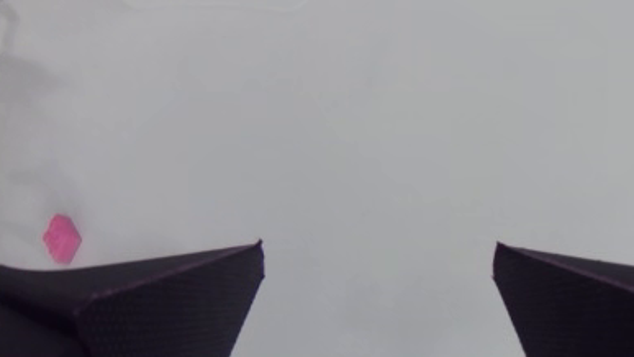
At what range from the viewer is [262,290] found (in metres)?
0.23

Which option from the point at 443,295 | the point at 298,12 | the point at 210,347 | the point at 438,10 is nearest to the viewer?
the point at 210,347

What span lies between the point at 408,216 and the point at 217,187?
0.440ft

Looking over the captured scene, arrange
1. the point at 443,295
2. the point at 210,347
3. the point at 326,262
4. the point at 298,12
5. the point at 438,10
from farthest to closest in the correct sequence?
the point at 298,12 > the point at 438,10 > the point at 326,262 > the point at 443,295 > the point at 210,347

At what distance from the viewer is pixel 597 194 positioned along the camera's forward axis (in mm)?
189

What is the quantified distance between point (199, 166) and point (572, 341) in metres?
0.26

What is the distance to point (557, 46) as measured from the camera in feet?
0.73

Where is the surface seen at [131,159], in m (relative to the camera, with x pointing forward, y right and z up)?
(0.290, -0.159, 0.014)

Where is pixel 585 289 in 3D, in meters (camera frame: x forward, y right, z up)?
(0.054, 0.049, -0.022)

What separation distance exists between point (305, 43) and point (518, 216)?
0.651 ft

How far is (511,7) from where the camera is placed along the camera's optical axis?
241 millimetres

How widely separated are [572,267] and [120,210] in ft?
1.01

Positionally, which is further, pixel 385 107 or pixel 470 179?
pixel 385 107

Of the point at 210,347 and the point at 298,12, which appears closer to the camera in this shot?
the point at 210,347

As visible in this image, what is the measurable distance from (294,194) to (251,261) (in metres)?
0.14

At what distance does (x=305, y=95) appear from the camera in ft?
0.86

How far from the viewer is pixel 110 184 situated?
0.954 ft

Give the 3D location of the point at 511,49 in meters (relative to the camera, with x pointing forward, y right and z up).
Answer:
(0.231, 0.139, 0.094)

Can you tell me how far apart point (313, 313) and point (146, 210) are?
0.501 ft

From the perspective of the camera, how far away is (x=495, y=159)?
21.5 cm

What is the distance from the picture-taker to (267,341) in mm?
221

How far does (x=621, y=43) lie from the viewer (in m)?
0.21

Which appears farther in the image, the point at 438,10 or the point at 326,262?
the point at 438,10
